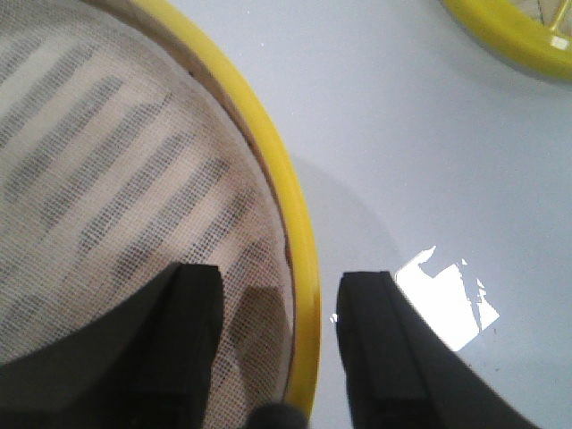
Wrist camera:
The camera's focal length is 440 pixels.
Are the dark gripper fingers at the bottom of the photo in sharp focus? No, the dark gripper fingers look blurry.
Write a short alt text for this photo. Dark gripper fingers reach toward a curved yellow rim bordering striped, woven-looking material on a pale, shiny surface.
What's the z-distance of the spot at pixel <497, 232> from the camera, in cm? 24.7 centimetres.
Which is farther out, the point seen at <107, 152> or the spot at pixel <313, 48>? The spot at pixel <313, 48>.
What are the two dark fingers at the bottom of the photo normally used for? Gripping and picking things up
